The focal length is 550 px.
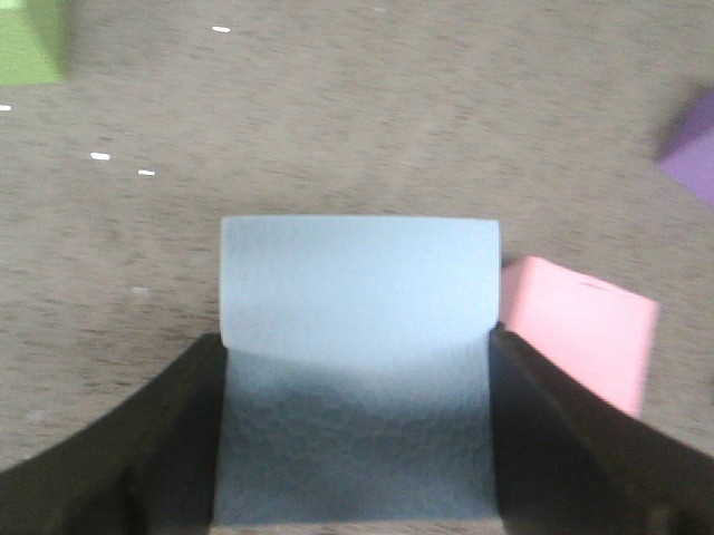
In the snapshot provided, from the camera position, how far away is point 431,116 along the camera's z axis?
1.091ft

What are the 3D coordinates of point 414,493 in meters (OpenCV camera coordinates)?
(0.011, 0.048, 0.106)

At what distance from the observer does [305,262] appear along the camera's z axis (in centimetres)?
11.1

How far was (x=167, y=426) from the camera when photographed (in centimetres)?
7.9

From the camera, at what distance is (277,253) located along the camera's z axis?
0.11 m

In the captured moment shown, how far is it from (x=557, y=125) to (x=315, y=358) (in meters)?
0.29

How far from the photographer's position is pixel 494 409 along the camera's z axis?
0.11 metres

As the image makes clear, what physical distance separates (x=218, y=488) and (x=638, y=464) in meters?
0.07

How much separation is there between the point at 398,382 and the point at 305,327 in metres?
0.02

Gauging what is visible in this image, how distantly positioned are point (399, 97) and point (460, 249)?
235mm

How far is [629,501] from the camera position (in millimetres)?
64

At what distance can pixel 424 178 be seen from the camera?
1.049 feet

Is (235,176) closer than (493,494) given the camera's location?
No

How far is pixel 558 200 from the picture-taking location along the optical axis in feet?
1.08

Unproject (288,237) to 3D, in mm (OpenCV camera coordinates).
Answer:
(-14, -1, 111)

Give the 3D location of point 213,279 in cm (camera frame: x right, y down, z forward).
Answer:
(-7.4, 1.9, 28.2)

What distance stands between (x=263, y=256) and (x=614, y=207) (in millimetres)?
286

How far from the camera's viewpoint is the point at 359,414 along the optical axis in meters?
0.11

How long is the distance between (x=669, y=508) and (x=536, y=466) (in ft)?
0.10

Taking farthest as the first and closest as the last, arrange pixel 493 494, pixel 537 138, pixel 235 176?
pixel 537 138, pixel 235 176, pixel 493 494

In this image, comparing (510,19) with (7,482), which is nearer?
(7,482)

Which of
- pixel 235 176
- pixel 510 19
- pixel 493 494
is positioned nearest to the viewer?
pixel 493 494

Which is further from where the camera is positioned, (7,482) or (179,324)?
(179,324)
